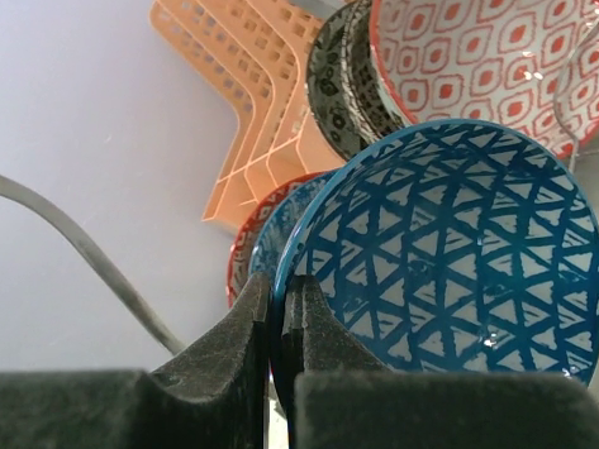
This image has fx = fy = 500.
Q: Please report the distance between the lens and the spot at (20, 270). I need it in centimeters. A rough figure will do.
A: approximately 67 cm
Q: The spot at (428, 347) or the spot at (550, 34), which one's closer?
A: the spot at (428, 347)
Q: How far is the spot at (69, 166) from where the picture was taken in centimeters? A rough figure will do.
A: approximately 70 cm
Q: Which sits closer to the camera, the spot at (212, 20) or the spot at (522, 220), in this frame?
A: the spot at (522, 220)
Q: Quick one: depth of the spot at (446, 5) in centimeters? A rough figure will do.
A: approximately 25 cm
Q: If you stretched a string from the spot at (69, 166) straight to the spot at (446, 5), how long would it be in centimeters? A rough figure will do.
A: approximately 59 cm
